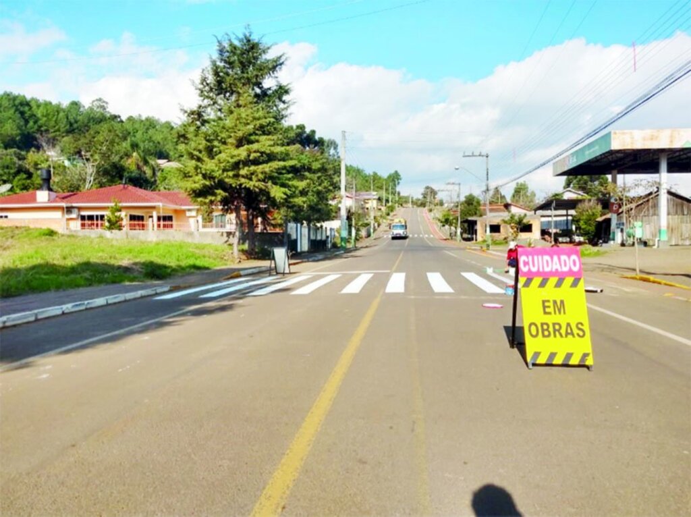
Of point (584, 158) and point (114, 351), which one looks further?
point (584, 158)

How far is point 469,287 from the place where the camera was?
54.6ft

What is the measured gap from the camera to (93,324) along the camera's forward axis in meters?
10.6

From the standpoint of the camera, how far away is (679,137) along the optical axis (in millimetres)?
40469

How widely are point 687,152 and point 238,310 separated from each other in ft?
142

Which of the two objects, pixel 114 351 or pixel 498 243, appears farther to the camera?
pixel 498 243

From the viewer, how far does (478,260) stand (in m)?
33.0

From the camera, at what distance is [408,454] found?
13.8 ft

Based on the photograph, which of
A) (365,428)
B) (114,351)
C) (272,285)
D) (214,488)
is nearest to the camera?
(214,488)

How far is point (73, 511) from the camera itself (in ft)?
11.2

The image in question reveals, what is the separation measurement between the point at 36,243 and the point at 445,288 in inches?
985

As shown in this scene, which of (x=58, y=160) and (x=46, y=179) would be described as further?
(x=58, y=160)

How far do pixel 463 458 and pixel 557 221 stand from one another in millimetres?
75274

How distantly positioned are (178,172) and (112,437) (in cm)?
2668

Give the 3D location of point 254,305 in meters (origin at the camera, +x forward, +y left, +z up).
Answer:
(12.92, 2.09, -1.08)

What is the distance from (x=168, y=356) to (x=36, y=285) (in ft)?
34.2

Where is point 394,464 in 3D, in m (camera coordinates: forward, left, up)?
(4.04, -0.35, -1.48)

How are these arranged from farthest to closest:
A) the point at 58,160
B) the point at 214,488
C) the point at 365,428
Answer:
the point at 58,160 > the point at 365,428 > the point at 214,488

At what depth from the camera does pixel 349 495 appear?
3.58 meters

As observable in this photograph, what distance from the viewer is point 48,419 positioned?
512 centimetres

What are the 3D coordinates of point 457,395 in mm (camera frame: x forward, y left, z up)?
(5676, -1130, -1389)

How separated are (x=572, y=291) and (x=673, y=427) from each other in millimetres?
2399

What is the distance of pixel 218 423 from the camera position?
16.0ft
